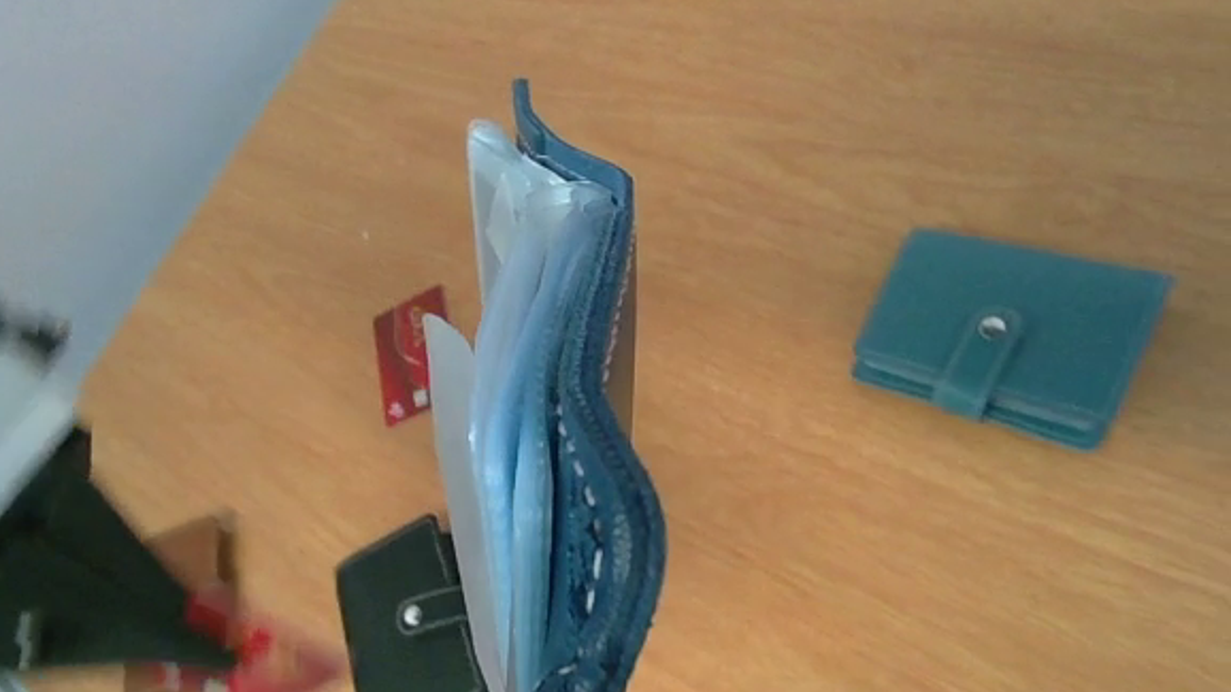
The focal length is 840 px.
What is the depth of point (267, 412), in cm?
56.2
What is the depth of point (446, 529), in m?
0.460
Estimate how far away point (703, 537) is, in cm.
39.6
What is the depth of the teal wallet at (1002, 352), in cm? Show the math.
Actual size ≈ 7.6 cm
Edges: (984, 420), (1031, 249)
Size in pixels = sqrt((1031 - 984)^2 + (420 - 249)^2) = 177 px
Depth = focal length * actual size / size in pixels = 840 * 7.6 / 177 = 36.1 cm
